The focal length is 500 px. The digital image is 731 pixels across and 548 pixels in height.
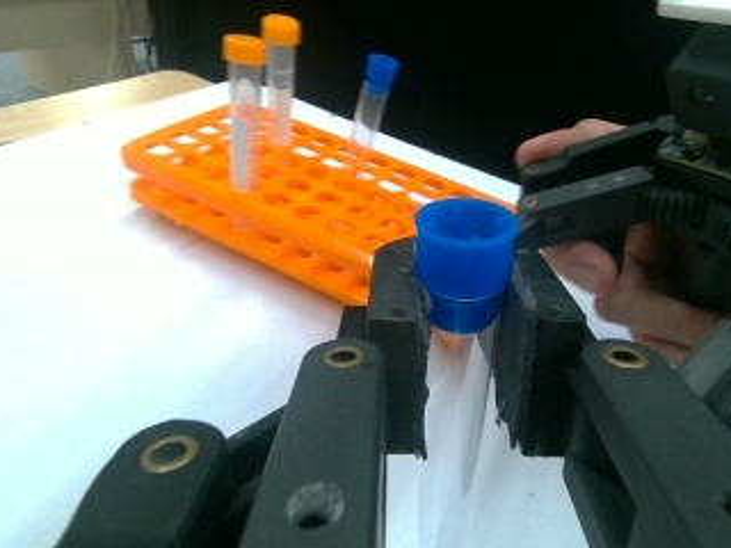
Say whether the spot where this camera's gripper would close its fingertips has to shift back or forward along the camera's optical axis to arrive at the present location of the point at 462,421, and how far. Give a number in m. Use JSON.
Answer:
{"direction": "back", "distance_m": 0.017}

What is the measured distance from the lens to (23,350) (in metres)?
0.250

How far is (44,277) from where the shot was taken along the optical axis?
28.9cm

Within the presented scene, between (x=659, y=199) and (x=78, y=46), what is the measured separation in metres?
1.933

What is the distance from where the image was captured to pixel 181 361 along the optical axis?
0.849 ft

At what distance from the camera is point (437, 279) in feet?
0.299

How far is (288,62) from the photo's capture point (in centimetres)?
31.5

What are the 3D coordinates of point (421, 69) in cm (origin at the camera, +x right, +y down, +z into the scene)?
(12.4, -44.7, 107.6)

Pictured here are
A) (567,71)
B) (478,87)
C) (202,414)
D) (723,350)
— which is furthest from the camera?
(478,87)

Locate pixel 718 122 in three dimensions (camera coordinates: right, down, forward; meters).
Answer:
(0.112, -0.048, 0.148)

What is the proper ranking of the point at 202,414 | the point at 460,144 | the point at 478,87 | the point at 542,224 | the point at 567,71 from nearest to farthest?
the point at 542,224, the point at 202,414, the point at 567,71, the point at 478,87, the point at 460,144

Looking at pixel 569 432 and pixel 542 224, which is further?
pixel 542 224

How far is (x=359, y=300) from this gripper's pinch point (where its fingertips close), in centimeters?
17.8

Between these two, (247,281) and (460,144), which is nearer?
(247,281)

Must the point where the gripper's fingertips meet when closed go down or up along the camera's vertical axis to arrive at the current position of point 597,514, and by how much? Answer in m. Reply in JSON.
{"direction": "down", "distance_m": 0.031}

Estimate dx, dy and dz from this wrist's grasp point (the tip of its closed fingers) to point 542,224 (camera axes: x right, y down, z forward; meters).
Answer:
(0.045, -0.019, 0.062)

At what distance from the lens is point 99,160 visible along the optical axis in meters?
0.390

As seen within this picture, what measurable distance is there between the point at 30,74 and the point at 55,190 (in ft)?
6.629

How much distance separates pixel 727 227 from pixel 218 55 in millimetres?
1429

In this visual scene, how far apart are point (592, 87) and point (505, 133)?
0.629 feet

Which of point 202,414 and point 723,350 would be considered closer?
point 723,350

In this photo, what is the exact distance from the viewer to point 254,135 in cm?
28.7

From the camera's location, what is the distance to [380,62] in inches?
10.66

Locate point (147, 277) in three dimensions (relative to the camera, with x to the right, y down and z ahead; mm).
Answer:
(-128, 2, 302)

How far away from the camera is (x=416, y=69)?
1.084 meters

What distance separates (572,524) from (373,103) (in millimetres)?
240

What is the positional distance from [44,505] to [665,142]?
268 mm
